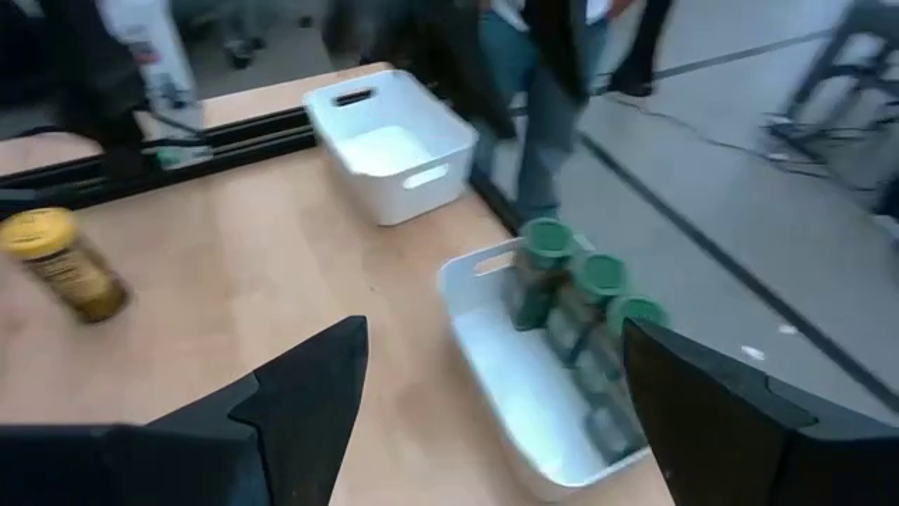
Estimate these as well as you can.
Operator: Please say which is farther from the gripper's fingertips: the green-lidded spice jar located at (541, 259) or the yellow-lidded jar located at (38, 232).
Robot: the yellow-lidded jar
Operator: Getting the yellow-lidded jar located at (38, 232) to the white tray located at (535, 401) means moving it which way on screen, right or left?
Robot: right
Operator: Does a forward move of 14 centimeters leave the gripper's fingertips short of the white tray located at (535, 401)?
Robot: yes
